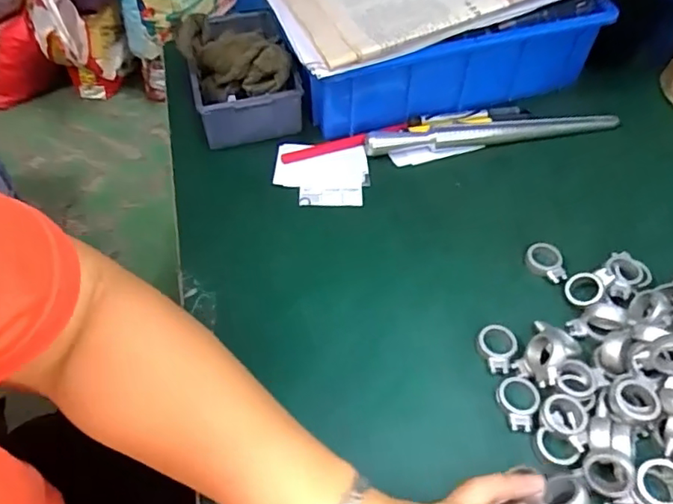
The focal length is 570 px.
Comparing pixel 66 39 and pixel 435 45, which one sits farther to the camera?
pixel 66 39

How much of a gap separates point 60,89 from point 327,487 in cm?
211.3

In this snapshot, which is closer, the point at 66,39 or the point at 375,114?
the point at 375,114

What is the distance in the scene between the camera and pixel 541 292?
1.413 feet

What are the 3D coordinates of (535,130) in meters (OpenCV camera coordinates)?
(0.184, -0.114, 0.532)

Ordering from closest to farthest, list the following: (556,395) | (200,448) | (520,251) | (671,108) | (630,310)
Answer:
(200,448), (556,395), (630,310), (520,251), (671,108)

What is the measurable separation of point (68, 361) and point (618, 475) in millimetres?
311

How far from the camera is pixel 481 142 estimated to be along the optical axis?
20.61 inches

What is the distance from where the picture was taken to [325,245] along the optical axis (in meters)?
0.464

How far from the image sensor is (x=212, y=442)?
0.290 metres

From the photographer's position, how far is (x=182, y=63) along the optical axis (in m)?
0.521

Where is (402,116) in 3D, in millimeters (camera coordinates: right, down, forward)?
(62, -128, 533)

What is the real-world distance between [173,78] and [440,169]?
270mm

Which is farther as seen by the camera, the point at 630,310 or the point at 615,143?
the point at 615,143

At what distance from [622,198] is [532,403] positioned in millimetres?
227

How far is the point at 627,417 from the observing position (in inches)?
13.84

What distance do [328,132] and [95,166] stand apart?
1368 millimetres

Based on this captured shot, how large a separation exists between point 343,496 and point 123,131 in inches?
68.81

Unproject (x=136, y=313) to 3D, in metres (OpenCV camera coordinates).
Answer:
(-0.113, 0.034, 0.317)

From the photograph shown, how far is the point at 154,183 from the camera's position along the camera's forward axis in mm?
1572

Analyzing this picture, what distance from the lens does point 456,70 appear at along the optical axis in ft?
1.682

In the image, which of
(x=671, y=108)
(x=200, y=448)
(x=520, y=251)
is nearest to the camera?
(x=200, y=448)

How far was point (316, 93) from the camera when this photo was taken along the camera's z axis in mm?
486
